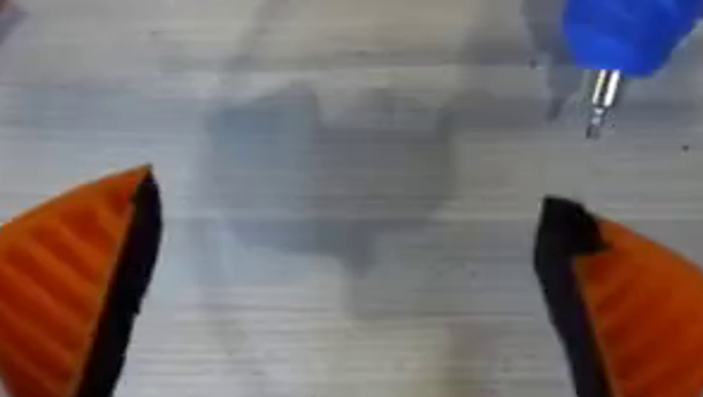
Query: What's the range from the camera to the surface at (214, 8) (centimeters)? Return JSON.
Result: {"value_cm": 30.9}
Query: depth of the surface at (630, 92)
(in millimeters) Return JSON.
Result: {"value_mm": 311}
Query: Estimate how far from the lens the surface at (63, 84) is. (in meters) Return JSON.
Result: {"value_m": 0.319}
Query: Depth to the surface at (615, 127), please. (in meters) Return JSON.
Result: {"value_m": 0.315}
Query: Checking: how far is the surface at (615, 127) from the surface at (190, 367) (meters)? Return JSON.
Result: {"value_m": 0.185}
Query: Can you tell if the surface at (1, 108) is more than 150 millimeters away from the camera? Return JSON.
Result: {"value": true}
